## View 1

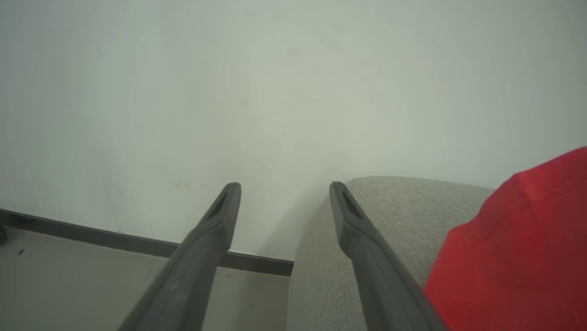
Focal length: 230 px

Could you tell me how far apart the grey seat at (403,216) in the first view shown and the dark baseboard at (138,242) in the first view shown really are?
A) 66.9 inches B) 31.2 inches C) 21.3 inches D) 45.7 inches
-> C
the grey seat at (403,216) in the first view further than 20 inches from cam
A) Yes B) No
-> B
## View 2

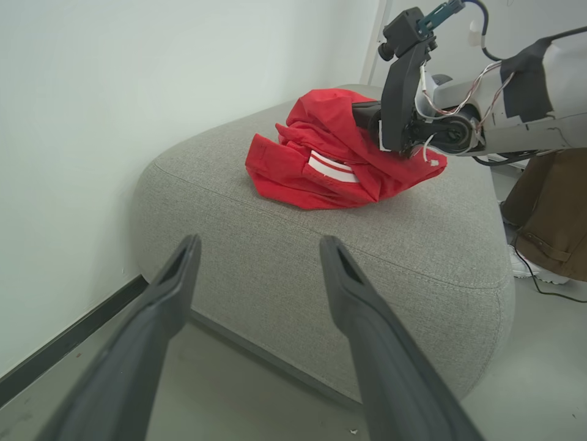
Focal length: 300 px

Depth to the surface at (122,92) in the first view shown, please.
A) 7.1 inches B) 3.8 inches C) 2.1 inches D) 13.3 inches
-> D
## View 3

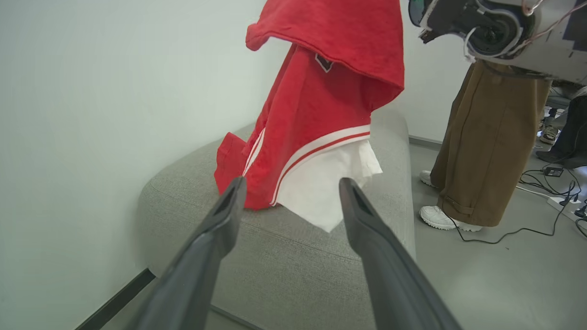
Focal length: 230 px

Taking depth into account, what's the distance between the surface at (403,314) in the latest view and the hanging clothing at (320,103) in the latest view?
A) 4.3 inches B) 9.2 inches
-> B
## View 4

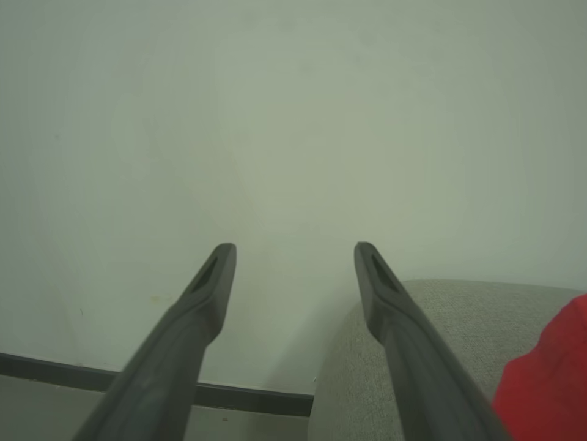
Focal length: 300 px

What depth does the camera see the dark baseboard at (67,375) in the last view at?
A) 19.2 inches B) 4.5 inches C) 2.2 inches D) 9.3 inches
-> A
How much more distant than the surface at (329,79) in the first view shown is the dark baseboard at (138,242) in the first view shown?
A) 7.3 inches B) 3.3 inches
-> A
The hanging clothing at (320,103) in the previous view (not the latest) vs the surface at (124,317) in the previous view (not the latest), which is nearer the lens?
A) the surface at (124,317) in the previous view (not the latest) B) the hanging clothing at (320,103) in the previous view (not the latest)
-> B
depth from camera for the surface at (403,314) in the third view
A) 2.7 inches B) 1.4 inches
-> A
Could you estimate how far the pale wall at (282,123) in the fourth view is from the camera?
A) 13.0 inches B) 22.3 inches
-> A
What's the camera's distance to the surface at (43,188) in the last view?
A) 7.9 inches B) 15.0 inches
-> B
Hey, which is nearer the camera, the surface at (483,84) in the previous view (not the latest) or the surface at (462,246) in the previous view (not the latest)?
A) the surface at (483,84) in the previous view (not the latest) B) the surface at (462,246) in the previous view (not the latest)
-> A
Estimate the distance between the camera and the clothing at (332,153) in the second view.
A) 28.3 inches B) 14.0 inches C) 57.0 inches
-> B
